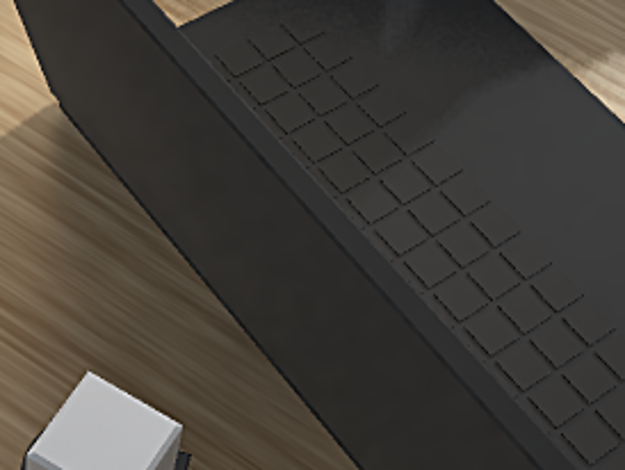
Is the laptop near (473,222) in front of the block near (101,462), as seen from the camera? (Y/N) N
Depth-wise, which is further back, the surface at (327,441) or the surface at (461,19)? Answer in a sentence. The surface at (461,19) is deeper.
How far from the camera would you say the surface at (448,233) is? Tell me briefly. Depth: 598 mm.
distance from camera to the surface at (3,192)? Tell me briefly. Maybe 586 mm.
